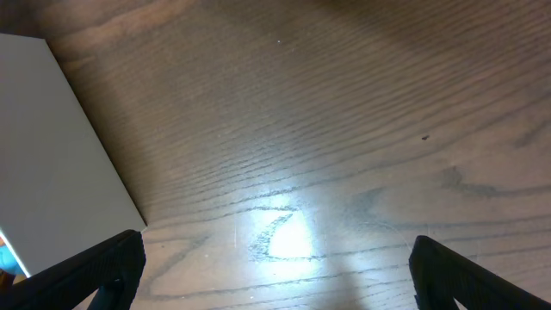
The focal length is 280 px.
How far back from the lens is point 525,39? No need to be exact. 18 centimetres.
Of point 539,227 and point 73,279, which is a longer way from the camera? Point 539,227.
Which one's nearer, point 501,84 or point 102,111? Point 501,84.
